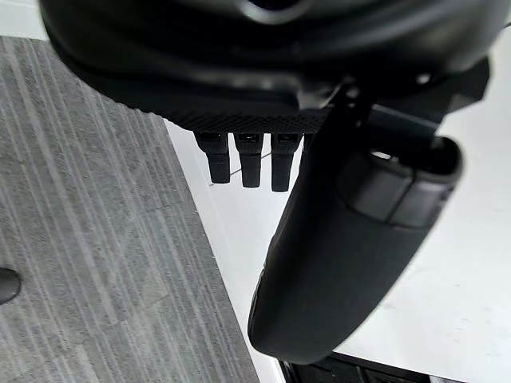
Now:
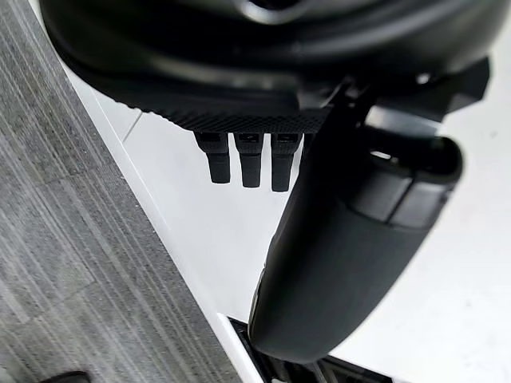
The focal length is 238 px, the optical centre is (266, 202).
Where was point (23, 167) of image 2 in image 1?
[132, 198]
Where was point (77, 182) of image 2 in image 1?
[166, 212]
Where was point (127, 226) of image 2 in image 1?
[195, 250]
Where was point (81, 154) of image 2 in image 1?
[172, 191]
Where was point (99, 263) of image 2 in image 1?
[173, 280]
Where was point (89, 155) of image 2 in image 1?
[177, 193]
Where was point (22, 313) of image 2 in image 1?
[113, 316]
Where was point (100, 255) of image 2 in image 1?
[174, 273]
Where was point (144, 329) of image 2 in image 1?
[198, 343]
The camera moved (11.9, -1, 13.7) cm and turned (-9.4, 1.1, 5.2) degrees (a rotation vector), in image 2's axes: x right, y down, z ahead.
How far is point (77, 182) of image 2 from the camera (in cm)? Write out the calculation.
Match in image 1: (166, 212)
Lens distortion: small
With the camera's turn undone = (166, 212) rotated by (9.4, -1.1, -5.2) degrees = (160, 182)
Disparity in x = 160 - 77 = 83 px
Pixels from centre = 160 - 266 = -106 px
Depth = (focal length · move right - pixels from centre · move ahead) / disparity = (238 · 11.9 - (-106) · 13.7) / 83 = (2832.2 - (-1452.2)) / 83 = 4284.4 / 83 = 51.6 cm
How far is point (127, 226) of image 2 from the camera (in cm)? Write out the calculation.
Match in image 1: (195, 250)
Lens distortion: small
With the camera's turn undone = (195, 250) rotated by (9.4, -1.1, -5.2) degrees = (194, 217)
Disparity in x = 194 - 127 = 67 px
Pixels from centre = 194 - 266 = -72 px
Depth = (focal length · move right - pixels from centre · move ahead) / disparity = (238 · 11.9 - (-72) · 13.7) / 67 = (2832.2 - (-986.4)) / 67 = 3818.6 / 67 = 57.0 cm
